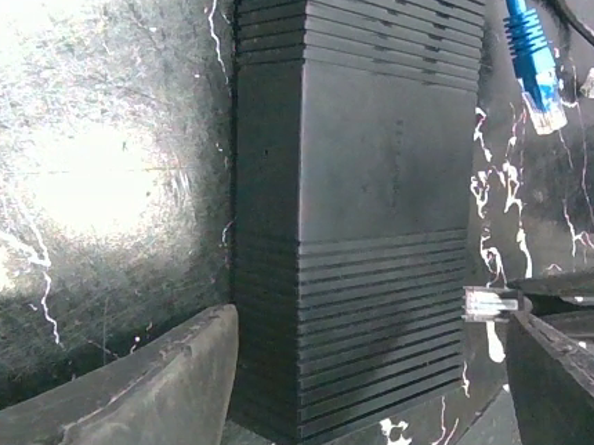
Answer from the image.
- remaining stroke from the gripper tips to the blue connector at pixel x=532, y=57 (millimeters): 104
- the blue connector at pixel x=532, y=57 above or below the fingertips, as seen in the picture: above
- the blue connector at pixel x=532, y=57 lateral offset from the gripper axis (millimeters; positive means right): +57
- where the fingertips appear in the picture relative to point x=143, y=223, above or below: below
